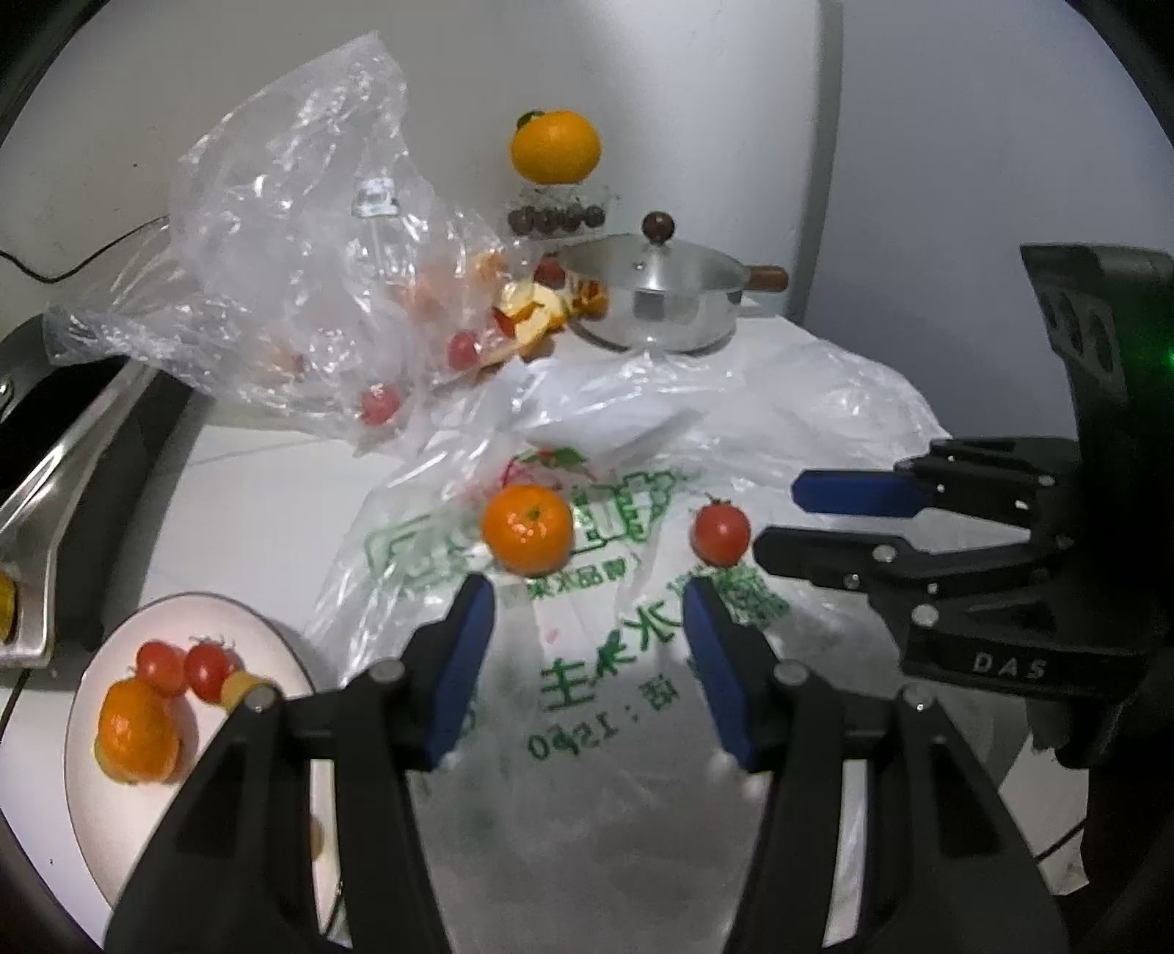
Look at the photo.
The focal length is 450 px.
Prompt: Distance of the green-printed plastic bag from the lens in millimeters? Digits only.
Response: 164

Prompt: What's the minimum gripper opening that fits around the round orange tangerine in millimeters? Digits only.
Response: 41

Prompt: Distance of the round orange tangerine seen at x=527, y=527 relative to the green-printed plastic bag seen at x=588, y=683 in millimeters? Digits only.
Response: 68

